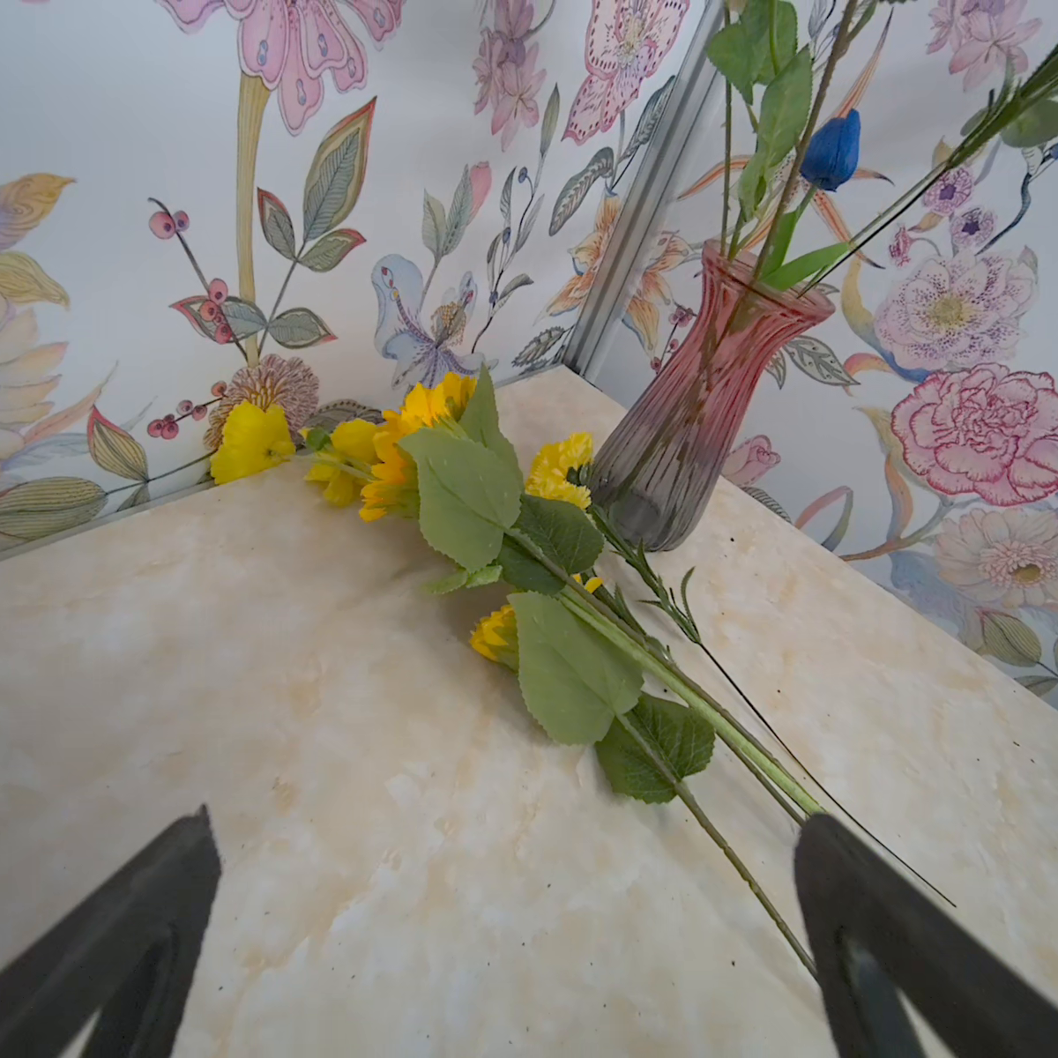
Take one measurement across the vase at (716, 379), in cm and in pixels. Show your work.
True size ≈ 20.1 cm
Opposite edges: (633, 541), (764, 287)
Size in pixels = sqrt((764 - 633)^2 + (541 - 287)^2) = 286 px
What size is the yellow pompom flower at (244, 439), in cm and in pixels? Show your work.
True size ≈ 4.8 cm
Opposite edges: (218, 448), (287, 426)
Size in pixels = sqrt((287 - 218)^2 + (448 - 426)^2) = 72 px
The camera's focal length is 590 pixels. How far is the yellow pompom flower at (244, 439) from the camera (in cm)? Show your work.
Depth = focal length * true size / size in pixels = 590 * 4.8 / 72 = 39.3 cm
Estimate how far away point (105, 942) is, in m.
0.071
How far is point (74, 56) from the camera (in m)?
0.237
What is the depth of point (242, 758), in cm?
27.7
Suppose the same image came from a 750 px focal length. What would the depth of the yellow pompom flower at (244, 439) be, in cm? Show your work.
Depth = focal length * true size / size in pixels = 750 * 4.8 / 72 = 50.0 cm
